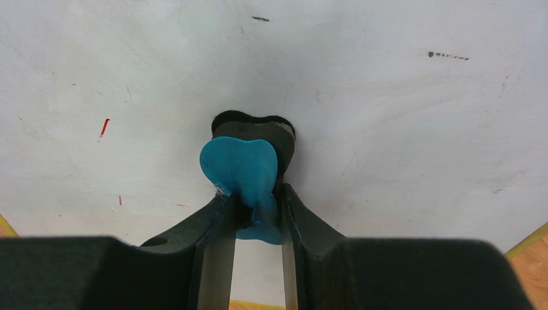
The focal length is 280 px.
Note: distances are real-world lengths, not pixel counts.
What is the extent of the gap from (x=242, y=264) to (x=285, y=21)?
0.168 metres

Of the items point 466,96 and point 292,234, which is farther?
point 466,96

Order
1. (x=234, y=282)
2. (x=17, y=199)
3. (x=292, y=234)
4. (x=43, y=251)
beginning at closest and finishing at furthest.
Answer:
(x=43, y=251)
(x=292, y=234)
(x=17, y=199)
(x=234, y=282)

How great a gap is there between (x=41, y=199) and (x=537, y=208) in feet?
0.930

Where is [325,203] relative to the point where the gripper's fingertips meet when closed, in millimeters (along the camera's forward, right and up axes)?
(2, 35, -8)

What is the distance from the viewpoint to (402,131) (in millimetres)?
120

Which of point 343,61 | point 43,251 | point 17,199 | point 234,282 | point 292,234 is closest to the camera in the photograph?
point 43,251

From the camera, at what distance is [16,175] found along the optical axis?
164 millimetres

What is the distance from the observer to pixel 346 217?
0.156 m

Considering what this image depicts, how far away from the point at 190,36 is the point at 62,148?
99 mm

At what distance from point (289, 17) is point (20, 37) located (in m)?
0.108

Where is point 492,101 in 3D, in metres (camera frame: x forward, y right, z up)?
(0.109, 0.088, 0.020)

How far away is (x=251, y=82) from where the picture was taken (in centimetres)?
11.4

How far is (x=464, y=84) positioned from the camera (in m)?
0.106

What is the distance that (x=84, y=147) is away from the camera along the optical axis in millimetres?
144

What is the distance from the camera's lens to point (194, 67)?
0.112 metres

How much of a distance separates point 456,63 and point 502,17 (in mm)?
18

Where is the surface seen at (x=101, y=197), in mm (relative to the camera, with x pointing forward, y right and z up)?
(169, -104, -27)

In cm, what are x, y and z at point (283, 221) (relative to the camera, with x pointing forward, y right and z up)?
(10.9, 0.5, -2.7)

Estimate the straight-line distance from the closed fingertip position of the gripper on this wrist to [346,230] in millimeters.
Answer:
58

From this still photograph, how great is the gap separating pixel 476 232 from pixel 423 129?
80 millimetres

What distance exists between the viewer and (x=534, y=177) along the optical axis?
0.127 meters

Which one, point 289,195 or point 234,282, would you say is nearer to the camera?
point 289,195

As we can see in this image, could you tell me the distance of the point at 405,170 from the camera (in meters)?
0.132

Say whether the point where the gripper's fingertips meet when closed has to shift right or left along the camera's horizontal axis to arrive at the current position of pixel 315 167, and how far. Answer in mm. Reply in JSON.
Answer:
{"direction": "right", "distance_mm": 27}

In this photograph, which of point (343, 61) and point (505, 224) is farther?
point (505, 224)

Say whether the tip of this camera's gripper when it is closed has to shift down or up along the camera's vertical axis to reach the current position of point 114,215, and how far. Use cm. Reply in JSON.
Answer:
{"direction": "down", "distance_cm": 2.1}
